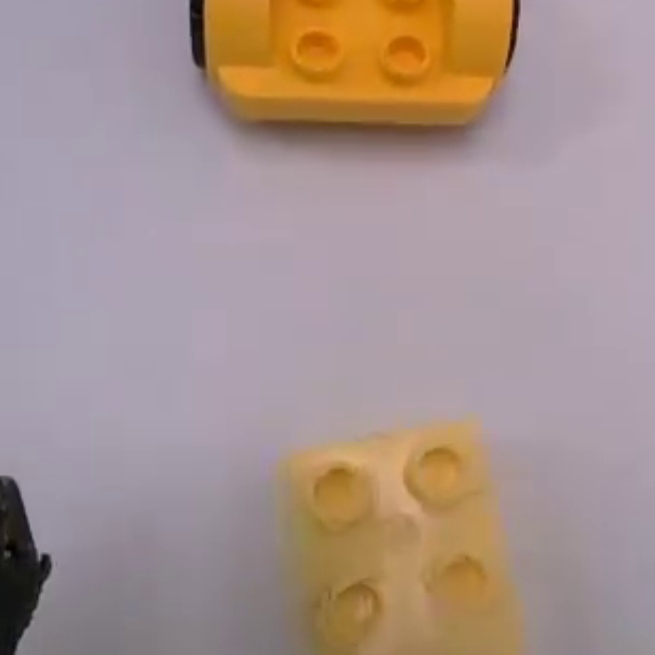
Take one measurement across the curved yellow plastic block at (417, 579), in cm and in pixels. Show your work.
True size: about 3.2 cm
Edges: (299, 599), (507, 564)
Size in pixels = sqrt((507 - 299)^2 + (599 - 564)^2) = 211 px
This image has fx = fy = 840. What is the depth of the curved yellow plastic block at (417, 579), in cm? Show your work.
Distance = focal length * true size / size in pixels = 840 * 3.2 / 211 = 12.7 cm
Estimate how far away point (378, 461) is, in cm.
13.1
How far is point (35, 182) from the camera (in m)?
0.157
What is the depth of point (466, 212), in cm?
17.0
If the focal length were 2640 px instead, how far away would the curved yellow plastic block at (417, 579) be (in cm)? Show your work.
Distance = focal length * true size / size in pixels = 2640 * 3.2 / 211 = 40.0 cm
